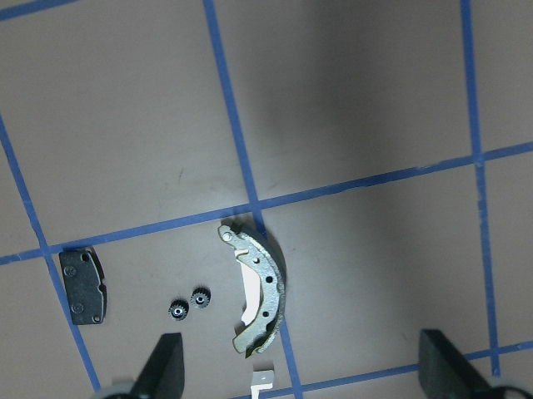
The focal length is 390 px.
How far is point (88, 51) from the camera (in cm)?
41.0
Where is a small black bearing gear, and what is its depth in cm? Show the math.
Location: (178, 309)
Edges: (175, 319), (182, 300)
Span in the image = sqrt((182 - 175)^2 + (319 - 300)^2) = 20 px
Actual span ≈ 2.5 cm
Depth = focal length * actual span / span in the image = 390 * 2.5 / 20 = 48.8 cm
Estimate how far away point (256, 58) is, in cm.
41.1
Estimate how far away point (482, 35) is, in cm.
40.2
